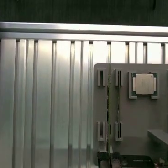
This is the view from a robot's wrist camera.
Operator: Determine whether point (x=123, y=154) is located at a distance greater than 50 cm from the camera.
(A) Yes
(B) No
Robot: B
Operator: Determine whether the square processor seen at (x=144, y=84) is located at a distance greater than 20 cm from the camera.
(A) No
(B) Yes
Robot: B
Operator: Determine whether the ram seen at (x=111, y=111) is located at a distance greater than 20 cm from the camera.
(A) No
(B) Yes
Robot: B
Operator: Determine whether the grey fixture seen at (x=136, y=130) is located at a distance greater than 70 cm from the camera.
(A) No
(B) Yes
Robot: A
Operator: Determine whether point (x=78, y=14) is located at a distance greater than 90 cm from the camera.
(A) Yes
(B) No
Robot: A
Operator: Determine whether point (x=30, y=27) is located at a distance greater than 80 cm from the camera.
(A) Yes
(B) No
Robot: B
Operator: Estimate depth: point (x=14, y=63).
(A) 40.3 cm
(B) 22.6 cm
Robot: A
Operator: What's the range from the camera to point (x=39, y=49)?
(A) 152.3 cm
(B) 40.3 cm
(C) 78.4 cm
(D) 20.7 cm
Robot: B
